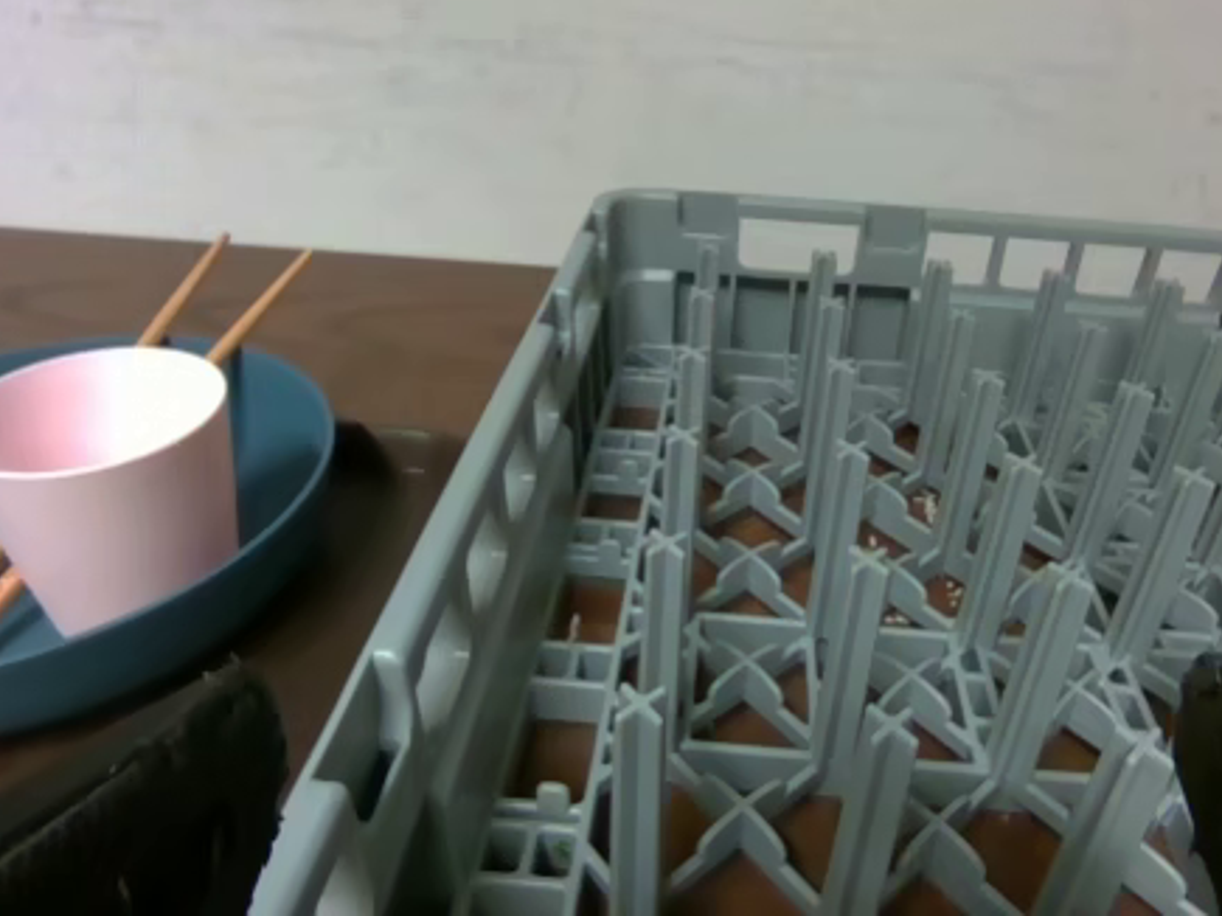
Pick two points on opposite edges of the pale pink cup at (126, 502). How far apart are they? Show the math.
Physical span ≈ 8.8 cm
Opposite edges: (54, 357), (171, 591)
Span in pixels = √((171 - 54)² + (591 - 357)²) = 262 px
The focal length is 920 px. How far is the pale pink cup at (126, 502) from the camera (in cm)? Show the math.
Depth = focal length · physical span / span in pixels = 920 · 8.8 / 262 = 30.9 cm
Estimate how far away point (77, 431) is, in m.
0.301
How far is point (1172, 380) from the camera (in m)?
0.456
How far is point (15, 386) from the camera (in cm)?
28.8
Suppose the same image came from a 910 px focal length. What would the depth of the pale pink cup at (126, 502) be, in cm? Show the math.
Depth = focal length · physical span / span in pixels = 910 · 8.8 / 262 = 30.6 cm
